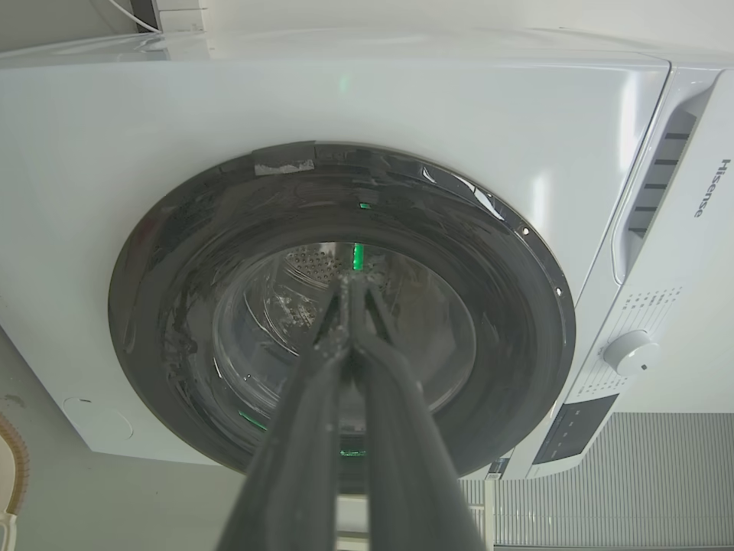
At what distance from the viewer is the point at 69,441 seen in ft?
1.967

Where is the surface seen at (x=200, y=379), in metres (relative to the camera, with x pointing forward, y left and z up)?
(0.437, 0.195, -0.122)

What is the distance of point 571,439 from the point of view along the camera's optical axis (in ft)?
1.858

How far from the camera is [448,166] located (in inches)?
11.86

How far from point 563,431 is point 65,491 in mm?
789

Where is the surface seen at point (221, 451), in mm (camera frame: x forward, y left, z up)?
(482, 188, -227)

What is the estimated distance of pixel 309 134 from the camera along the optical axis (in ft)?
0.959

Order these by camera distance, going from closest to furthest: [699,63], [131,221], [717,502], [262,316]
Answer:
1. [699,63]
2. [131,221]
3. [262,316]
4. [717,502]

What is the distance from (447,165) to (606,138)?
0.426ft

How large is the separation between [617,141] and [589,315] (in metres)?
0.199

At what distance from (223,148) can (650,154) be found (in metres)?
0.358

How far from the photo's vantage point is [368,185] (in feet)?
0.966

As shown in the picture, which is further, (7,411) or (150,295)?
(7,411)

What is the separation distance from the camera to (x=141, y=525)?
0.773m

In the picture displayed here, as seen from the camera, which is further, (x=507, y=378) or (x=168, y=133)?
(x=507, y=378)

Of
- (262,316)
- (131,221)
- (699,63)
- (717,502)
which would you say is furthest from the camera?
(717,502)

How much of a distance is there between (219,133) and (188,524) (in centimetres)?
105.2

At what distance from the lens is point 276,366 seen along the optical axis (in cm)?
50.0

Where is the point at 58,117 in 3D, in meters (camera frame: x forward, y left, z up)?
(0.298, 0.261, 0.134)

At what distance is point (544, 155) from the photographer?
0.976 ft

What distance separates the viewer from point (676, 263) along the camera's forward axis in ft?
1.275

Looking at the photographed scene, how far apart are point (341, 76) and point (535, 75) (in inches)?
5.53

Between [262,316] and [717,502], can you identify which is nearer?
[262,316]
